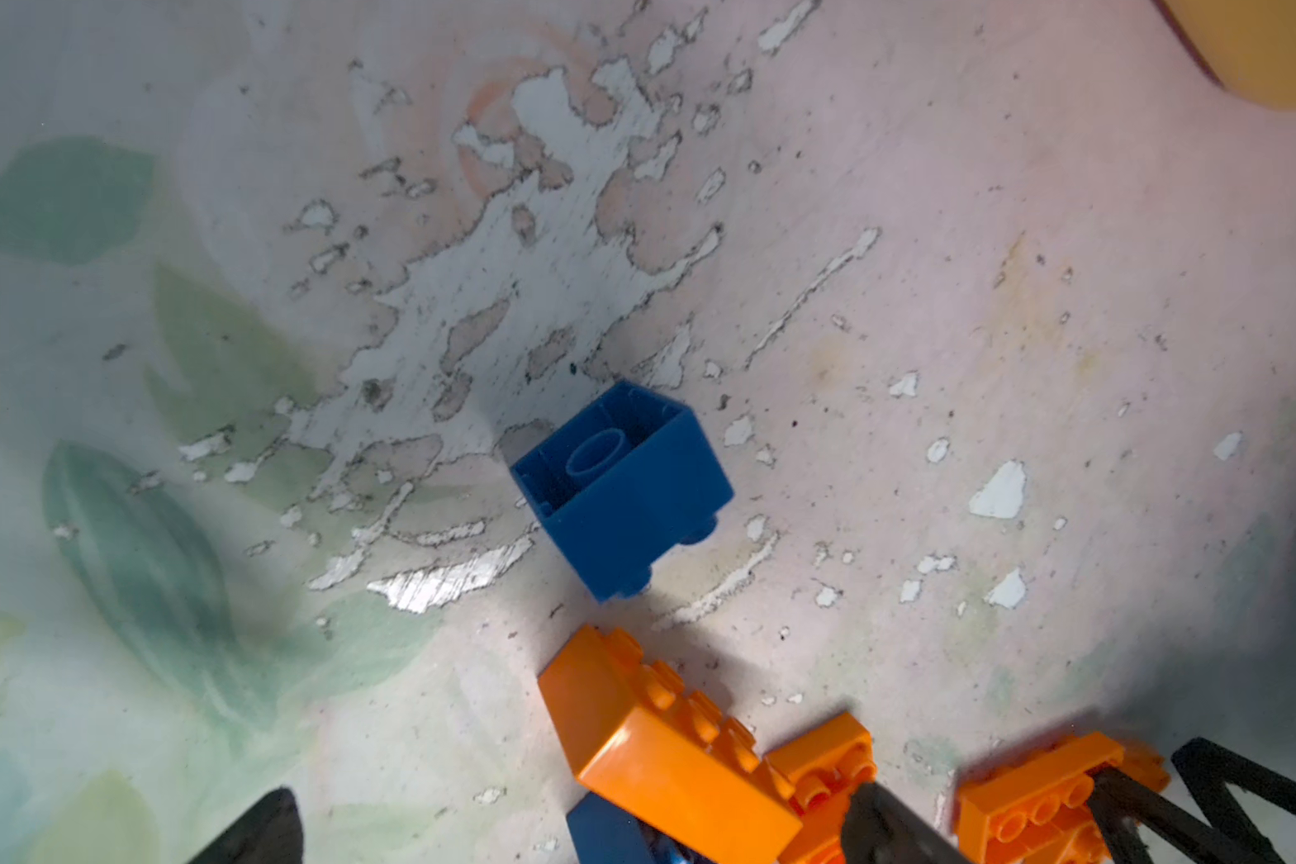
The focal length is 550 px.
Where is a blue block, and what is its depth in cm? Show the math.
Pixel: (626, 490)
Endpoints: (556, 544), (701, 430)
Span in pixels = sqrt((701 - 556)**2 + (544 - 430)**2) = 184 px
Physical span ~ 3.1 cm
Distance = focal length * physical span / span in pixels = 550 * 3.1 / 184 = 9.3 cm
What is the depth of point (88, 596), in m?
0.105
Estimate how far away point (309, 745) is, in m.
0.127
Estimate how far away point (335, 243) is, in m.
0.099
